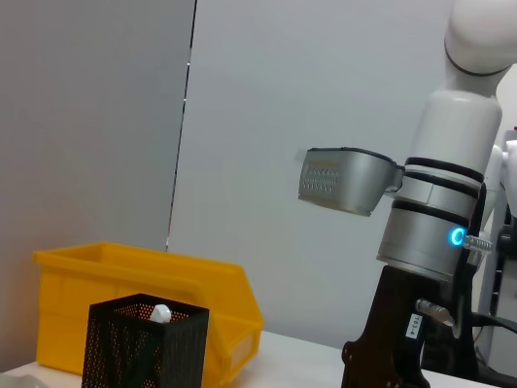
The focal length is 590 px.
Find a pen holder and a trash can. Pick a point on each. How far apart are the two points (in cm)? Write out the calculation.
Pen holder: pixel (141, 382), depth ~ 44.1 cm
Trash can: pixel (124, 277), depth ~ 56.7 cm
Difference in the image plane ~ 7.3 cm
Depth difference = 56.7 - 44.1 = 12.6 cm
Distance = sqrt(difference in the image plane**2 + depth difference**2) = sqrt(7.3**2 + 12.6**2) = 14.6 cm
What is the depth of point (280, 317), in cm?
89.8
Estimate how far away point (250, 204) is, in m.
0.899
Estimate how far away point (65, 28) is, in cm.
65.6
